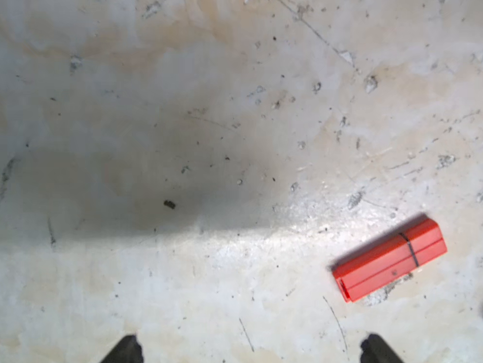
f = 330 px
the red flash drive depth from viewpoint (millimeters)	158
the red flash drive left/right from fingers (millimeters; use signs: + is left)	-64
